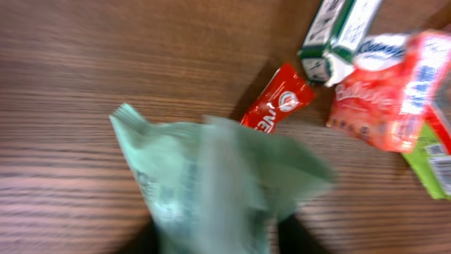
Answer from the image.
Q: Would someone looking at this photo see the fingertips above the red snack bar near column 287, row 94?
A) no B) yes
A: A) no
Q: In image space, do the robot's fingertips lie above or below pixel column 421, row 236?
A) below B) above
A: B) above
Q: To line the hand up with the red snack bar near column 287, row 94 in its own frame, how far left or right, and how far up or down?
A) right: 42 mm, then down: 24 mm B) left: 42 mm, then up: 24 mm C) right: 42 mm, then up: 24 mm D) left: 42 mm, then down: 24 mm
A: C) right: 42 mm, then up: 24 mm
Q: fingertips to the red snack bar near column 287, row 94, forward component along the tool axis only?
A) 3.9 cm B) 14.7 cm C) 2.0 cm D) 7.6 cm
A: D) 7.6 cm
